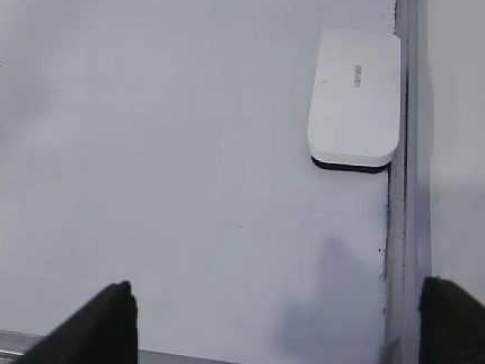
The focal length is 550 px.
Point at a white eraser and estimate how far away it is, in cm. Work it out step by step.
Position in the image: (354, 117)
Opposite edges: (312, 97), (399, 100)
Size in the image = sqrt((399 - 312)^2 + (100 - 97)^2) = 87 px
Actual size: about 6.0 cm
Distance from the camera = focal length * actual size / size in the image = 550 * 6.0 / 87 = 37.9 cm
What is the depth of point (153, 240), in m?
0.354
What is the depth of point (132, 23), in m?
0.489
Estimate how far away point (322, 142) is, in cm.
36.5
